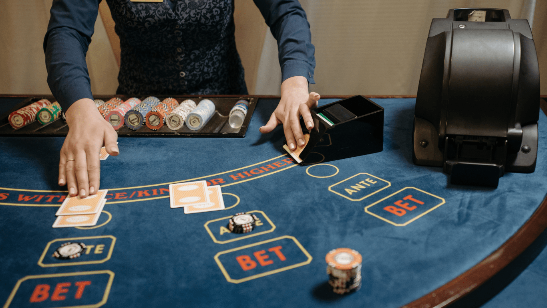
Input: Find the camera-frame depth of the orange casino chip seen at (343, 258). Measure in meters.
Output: Approximately 0.574 m
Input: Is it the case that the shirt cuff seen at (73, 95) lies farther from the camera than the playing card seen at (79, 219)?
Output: Yes
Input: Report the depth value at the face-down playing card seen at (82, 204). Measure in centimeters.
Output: Approximately 74.5 cm
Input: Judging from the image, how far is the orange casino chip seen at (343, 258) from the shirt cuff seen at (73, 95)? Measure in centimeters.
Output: Approximately 58.2 cm
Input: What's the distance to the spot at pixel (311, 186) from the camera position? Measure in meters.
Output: Approximately 0.774 m
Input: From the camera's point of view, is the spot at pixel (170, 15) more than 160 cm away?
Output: No
